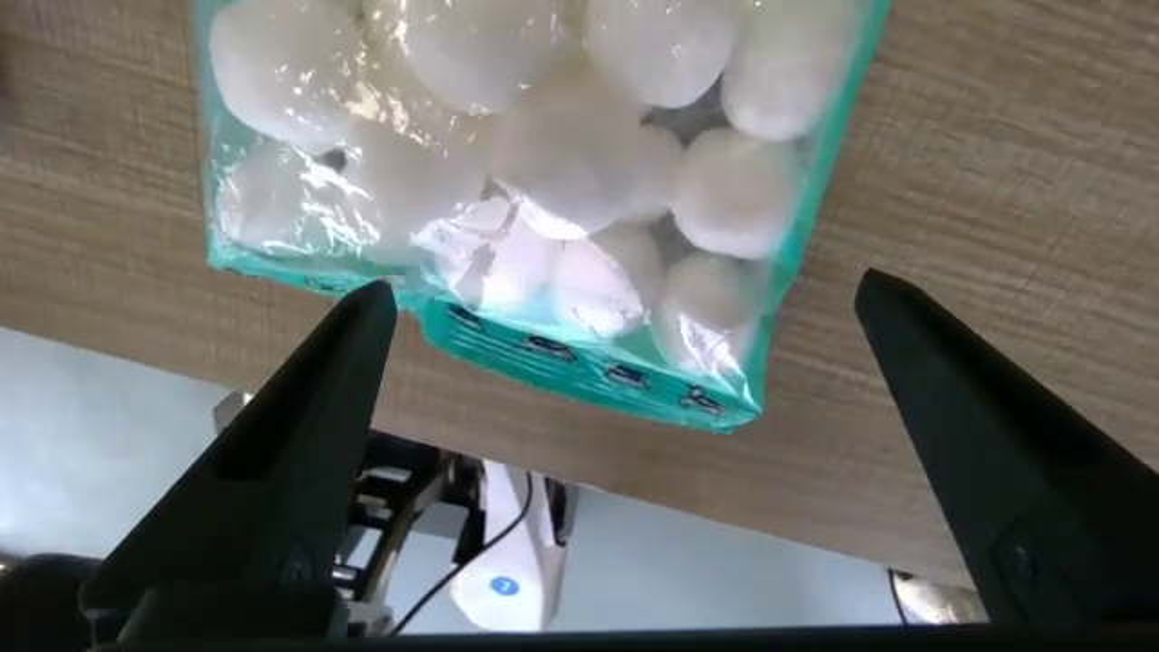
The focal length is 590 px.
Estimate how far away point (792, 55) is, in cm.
9.8
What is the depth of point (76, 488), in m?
1.28
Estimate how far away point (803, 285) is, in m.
0.15
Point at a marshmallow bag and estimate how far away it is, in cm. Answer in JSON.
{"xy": [549, 160], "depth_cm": 10.2}
